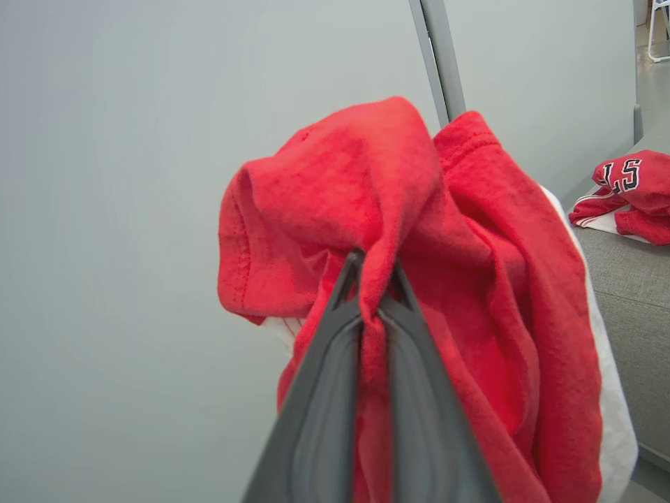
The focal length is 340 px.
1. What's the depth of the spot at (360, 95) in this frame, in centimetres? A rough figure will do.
55 centimeters
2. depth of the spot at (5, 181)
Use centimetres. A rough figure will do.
35 centimeters
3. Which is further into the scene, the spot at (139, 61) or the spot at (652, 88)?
the spot at (652, 88)
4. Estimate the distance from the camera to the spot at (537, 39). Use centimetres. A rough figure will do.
76 centimeters
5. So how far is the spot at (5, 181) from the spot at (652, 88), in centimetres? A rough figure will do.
299 centimeters
